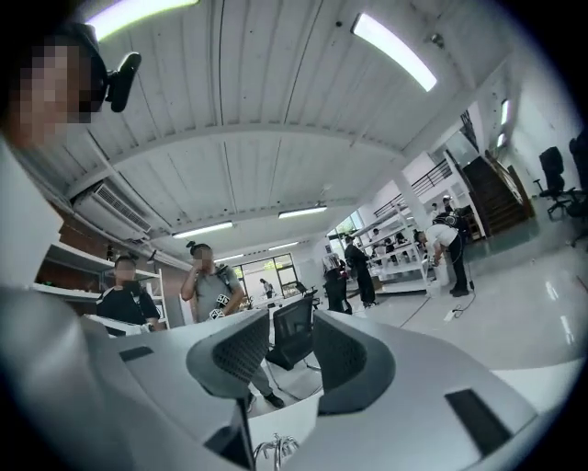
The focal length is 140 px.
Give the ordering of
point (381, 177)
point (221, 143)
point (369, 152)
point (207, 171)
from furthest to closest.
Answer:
point (381, 177) → point (369, 152) → point (207, 171) → point (221, 143)

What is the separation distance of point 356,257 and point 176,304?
4179mm

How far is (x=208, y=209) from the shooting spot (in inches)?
95.57

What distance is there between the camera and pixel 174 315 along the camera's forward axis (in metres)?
2.334

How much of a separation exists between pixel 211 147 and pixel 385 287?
446.1 centimetres

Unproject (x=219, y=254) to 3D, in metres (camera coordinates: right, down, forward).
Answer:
(-2.262, 0.428, 4.056)

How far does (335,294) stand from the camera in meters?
1.871

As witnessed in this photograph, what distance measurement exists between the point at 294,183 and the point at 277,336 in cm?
245.7

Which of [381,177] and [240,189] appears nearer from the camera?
[240,189]

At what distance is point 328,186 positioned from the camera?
8.123 feet

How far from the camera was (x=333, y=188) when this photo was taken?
3.071m

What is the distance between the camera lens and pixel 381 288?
3.162 meters

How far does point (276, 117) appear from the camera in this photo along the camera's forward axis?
1301 mm

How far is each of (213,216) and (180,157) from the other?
1496 mm

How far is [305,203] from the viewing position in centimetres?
338.9

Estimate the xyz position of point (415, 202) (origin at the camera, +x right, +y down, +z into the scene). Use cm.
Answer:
(256.6, -78.1, 226.0)

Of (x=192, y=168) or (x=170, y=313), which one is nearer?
(x=192, y=168)

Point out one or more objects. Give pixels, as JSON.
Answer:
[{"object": "chrome lamp", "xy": [275, 450]}]
